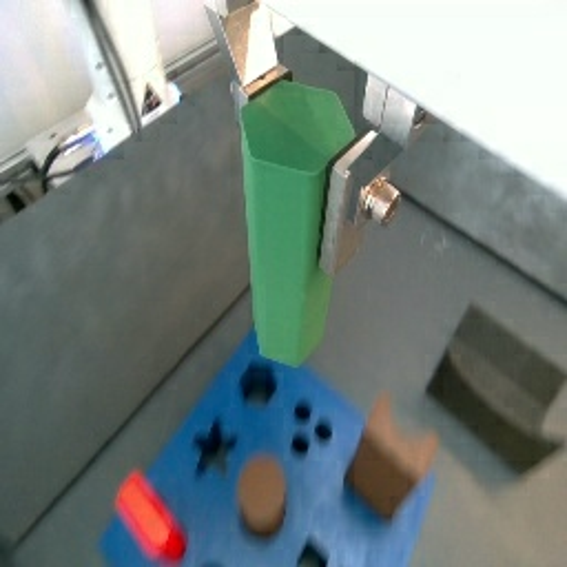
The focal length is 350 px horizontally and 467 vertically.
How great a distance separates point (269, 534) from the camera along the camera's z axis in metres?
0.307

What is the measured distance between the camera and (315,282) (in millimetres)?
162

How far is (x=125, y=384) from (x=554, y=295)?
58.7 centimetres

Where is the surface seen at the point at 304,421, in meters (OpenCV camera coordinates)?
(0.032, 0.116, 0.394)

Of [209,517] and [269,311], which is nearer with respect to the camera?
[269,311]

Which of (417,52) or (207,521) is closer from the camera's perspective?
(417,52)

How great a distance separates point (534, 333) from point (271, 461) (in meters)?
0.401

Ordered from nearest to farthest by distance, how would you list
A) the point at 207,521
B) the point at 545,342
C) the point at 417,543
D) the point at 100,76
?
1. the point at 207,521
2. the point at 417,543
3. the point at 545,342
4. the point at 100,76

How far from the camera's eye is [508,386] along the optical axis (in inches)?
16.65

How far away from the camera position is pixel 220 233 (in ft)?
1.578

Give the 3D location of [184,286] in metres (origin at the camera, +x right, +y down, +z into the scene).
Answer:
(-0.120, 0.001, 0.454)

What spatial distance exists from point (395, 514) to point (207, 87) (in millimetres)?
439

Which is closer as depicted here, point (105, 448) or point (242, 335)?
point (105, 448)

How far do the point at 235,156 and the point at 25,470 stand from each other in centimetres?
37.3

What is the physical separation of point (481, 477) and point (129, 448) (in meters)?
0.400

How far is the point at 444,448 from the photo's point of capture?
1.303 ft

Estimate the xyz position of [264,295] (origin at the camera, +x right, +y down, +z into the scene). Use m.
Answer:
(-0.006, 0.003, 0.168)

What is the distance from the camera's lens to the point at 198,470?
0.346 m

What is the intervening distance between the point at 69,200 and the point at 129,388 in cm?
17.5

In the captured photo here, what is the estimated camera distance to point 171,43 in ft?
2.803

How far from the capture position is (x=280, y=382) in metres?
0.385

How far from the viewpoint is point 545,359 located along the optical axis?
407 mm

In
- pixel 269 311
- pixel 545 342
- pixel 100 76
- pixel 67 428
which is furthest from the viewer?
pixel 100 76
